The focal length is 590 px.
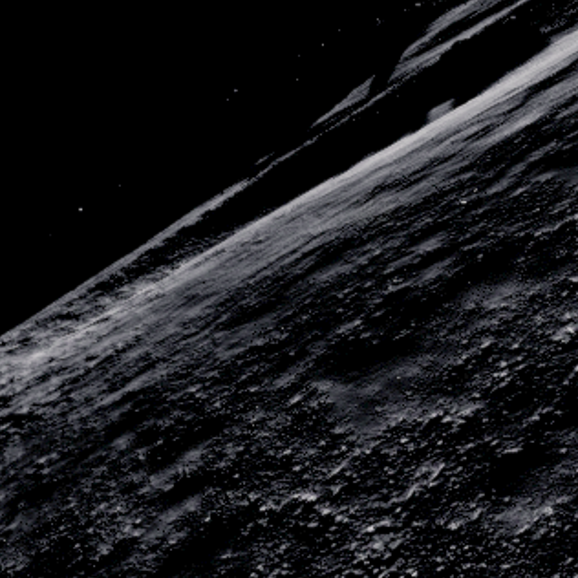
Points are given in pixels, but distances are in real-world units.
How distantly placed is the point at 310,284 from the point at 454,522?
6240mm

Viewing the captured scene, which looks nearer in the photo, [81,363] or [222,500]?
[222,500]

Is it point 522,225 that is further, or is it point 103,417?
point 103,417

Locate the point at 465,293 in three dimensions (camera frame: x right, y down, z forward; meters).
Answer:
(1.95, 0.05, 6.20)

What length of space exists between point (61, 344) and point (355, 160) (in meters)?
13.6

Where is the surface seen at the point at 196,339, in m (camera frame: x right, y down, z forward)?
(-1.57, 0.94, 11.04)

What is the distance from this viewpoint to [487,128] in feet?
37.9

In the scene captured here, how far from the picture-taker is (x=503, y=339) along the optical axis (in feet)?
16.6

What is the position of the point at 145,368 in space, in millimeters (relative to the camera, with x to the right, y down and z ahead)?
(-2522, 1506, 11398)

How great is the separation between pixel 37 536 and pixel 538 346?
261 inches

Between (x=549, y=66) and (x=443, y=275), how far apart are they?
9.96m

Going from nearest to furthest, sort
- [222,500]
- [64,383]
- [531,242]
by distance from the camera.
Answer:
[222,500], [531,242], [64,383]

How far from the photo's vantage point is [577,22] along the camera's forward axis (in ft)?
80.2

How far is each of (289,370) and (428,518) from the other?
144 inches

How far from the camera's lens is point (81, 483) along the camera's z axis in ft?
27.7

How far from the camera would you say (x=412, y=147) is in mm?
15621

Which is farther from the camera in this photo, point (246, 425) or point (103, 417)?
point (103, 417)

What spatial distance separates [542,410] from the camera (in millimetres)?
4001

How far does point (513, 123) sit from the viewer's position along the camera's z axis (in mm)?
10666

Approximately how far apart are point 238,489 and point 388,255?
423cm

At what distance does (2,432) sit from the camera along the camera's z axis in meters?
13.6

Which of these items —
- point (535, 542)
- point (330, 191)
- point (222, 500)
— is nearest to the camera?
point (535, 542)

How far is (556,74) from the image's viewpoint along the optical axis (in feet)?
40.0
